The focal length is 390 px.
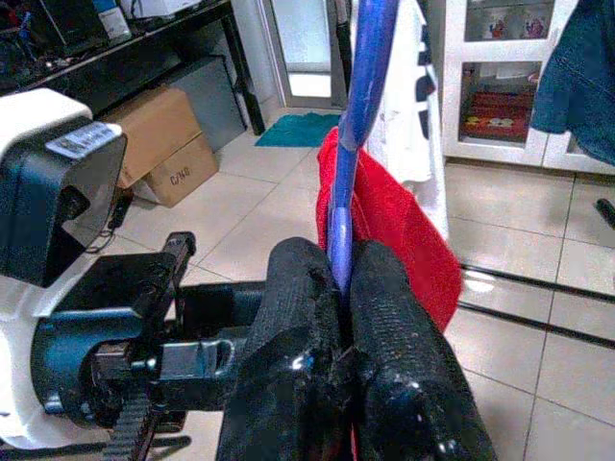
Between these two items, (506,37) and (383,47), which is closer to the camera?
(383,47)

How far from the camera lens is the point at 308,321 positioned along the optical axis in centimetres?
6.2

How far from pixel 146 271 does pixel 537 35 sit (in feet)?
4.038

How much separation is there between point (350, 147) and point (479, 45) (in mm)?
1211

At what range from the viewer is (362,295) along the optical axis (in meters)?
0.072

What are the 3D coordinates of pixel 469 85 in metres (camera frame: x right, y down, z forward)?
(0.503, -0.433, 1.212)

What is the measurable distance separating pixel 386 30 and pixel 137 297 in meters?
0.110

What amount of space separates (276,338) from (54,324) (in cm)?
9.8

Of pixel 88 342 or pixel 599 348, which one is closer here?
pixel 88 342

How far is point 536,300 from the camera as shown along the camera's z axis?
92.7 cm

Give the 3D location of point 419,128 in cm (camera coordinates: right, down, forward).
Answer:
(19.2, -16.7, 67.1)

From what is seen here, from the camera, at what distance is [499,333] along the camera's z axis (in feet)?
2.907

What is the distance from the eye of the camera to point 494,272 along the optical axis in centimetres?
99.8

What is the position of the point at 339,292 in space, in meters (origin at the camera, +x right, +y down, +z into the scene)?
(0.006, 0.013, 0.078)

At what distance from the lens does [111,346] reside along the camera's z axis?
12.2 centimetres

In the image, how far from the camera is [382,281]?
7.3cm

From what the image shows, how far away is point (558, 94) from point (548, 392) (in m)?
0.586

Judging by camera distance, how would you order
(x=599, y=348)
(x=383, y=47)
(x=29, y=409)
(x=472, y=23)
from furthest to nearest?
(x=472, y=23) > (x=599, y=348) > (x=29, y=409) > (x=383, y=47)

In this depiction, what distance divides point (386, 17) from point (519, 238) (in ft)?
3.805

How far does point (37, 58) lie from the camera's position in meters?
1.251

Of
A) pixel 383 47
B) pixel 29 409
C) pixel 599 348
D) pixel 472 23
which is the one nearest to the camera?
pixel 383 47

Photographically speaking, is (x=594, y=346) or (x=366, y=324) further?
(x=594, y=346)

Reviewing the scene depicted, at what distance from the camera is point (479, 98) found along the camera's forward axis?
125.7cm
